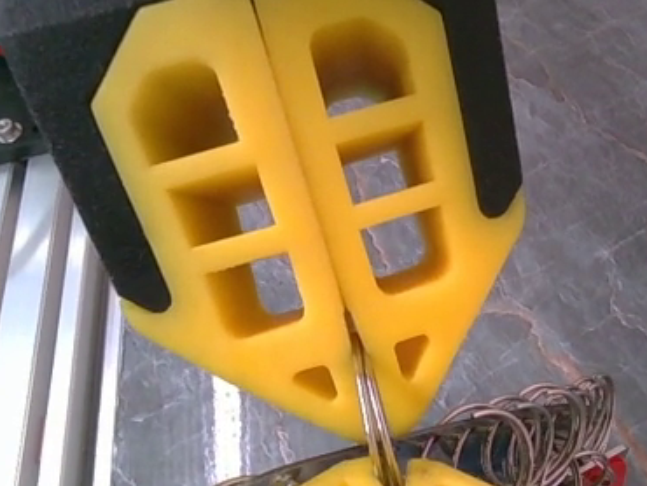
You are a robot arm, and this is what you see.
Checking the spot at pixel (x=474, y=229) against the spot at pixel (x=91, y=464), the farther from the camera turns out to be the spot at pixel (x=91, y=464).
Comparing the spot at pixel (x=574, y=151) and the spot at pixel (x=411, y=158), the smaller distance from the camera belongs to the spot at pixel (x=411, y=158).
The spot at pixel (x=424, y=93) appears at a camera distance of 0.081 m.
The scene depth at the spot at pixel (x=264, y=44) is 0.078 m.
